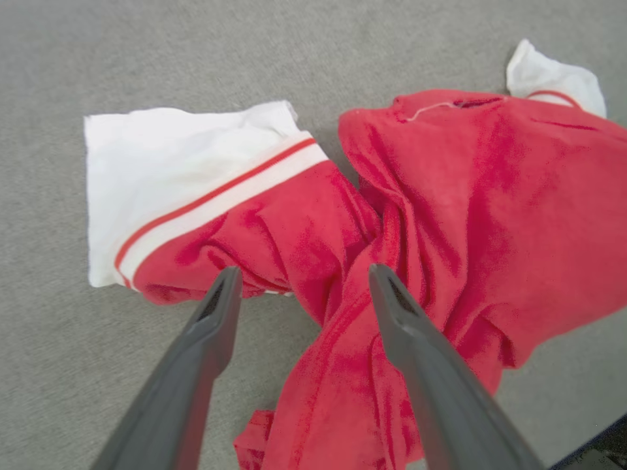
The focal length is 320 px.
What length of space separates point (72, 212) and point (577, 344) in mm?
333

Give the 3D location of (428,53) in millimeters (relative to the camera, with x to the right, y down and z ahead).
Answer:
(82, -130, 223)

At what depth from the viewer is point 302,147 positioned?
0.509 feet

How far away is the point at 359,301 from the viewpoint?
0.136m

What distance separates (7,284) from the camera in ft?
0.584

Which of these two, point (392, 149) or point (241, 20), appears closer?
point (392, 149)

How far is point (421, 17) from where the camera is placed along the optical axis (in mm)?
230

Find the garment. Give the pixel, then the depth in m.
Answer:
[480,215], 0.143 m

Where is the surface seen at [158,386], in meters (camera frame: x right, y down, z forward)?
(-0.030, 0.030, 0.062)

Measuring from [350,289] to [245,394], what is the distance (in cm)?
9.6

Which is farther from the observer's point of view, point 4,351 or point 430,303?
point 4,351

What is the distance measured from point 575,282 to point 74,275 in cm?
25.4

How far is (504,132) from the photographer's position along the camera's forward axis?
0.142 metres

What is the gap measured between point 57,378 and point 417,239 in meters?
0.206

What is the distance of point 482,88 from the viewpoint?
0.221m

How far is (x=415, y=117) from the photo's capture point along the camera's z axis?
0.488 feet

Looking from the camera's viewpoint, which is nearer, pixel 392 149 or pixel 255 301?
pixel 392 149

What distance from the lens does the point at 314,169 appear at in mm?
154
